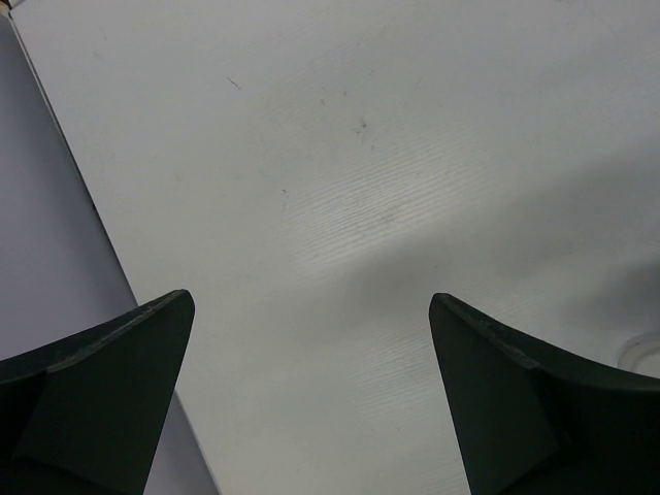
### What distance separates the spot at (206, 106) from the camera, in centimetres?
39.5 cm

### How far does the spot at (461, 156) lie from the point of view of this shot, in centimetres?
35.4 cm

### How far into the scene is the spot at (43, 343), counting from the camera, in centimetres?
34.6 cm

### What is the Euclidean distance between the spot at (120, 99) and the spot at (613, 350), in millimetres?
523 mm

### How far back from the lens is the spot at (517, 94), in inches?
13.5 in

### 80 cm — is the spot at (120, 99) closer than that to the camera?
yes

